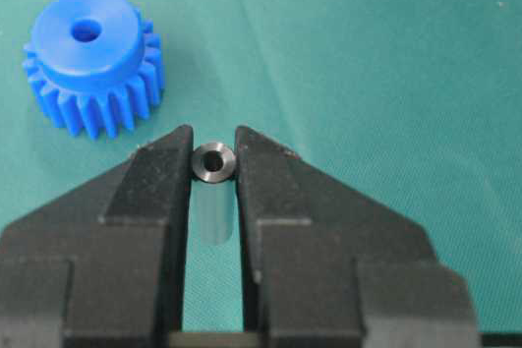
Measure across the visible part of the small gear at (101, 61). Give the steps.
Actual size: about 6.3 cm
Endpoints: (34, 92), (157, 36)
Size in pixels = sqrt((157 - 34)^2 + (92 - 36)^2) = 135 px
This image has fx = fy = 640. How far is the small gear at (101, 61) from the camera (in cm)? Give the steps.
Depth = focal length * actual size / size in pixels = 640 * 6.3 / 135 = 29.9 cm
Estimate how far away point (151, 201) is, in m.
0.10
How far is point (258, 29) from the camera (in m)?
0.34
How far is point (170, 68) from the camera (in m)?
0.33
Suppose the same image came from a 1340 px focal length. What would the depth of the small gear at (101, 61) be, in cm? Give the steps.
Depth = focal length * actual size / size in pixels = 1340 * 6.3 / 135 = 62.5 cm
